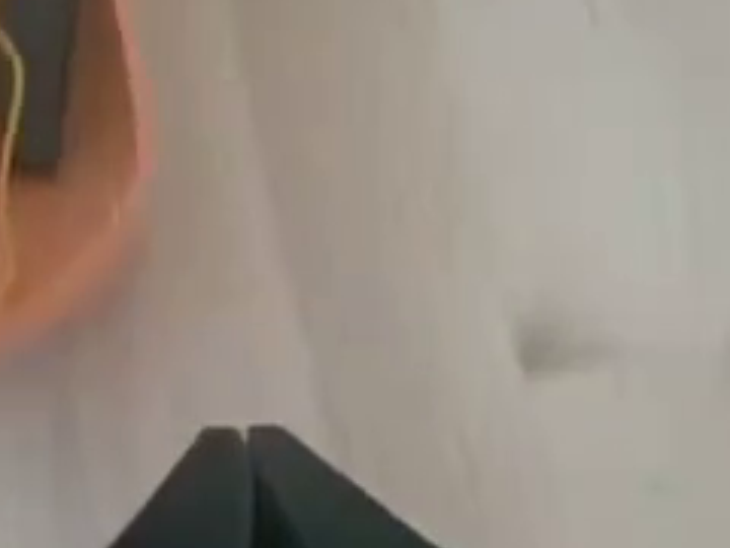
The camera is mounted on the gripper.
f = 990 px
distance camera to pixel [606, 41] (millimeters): 253
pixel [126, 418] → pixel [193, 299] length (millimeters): 32
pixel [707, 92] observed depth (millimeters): 253
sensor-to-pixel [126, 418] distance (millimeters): 229
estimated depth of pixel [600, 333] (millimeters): 241
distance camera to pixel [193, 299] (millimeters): 235
